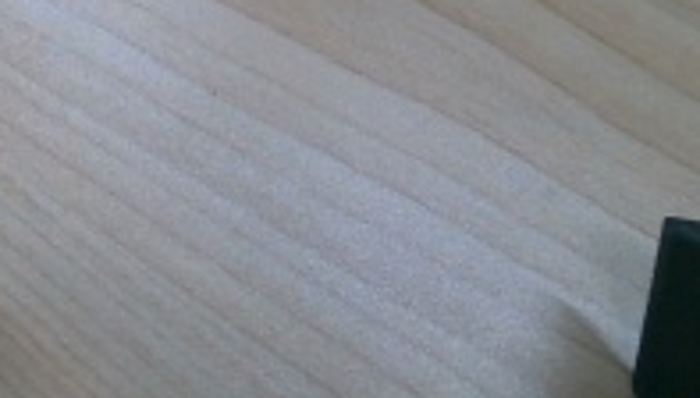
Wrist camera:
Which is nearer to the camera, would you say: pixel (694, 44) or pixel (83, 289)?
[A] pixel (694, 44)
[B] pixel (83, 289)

[B] pixel (83, 289)

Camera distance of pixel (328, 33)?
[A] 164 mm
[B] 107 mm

[A] 164 mm

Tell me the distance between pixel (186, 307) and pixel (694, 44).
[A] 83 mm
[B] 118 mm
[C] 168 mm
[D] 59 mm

[B] 118 mm

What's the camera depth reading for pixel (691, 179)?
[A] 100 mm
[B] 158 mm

[B] 158 mm

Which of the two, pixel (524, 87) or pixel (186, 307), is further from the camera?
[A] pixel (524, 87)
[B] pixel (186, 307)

[A] pixel (524, 87)

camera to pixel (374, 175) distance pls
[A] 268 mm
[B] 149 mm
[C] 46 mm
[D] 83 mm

[B] 149 mm

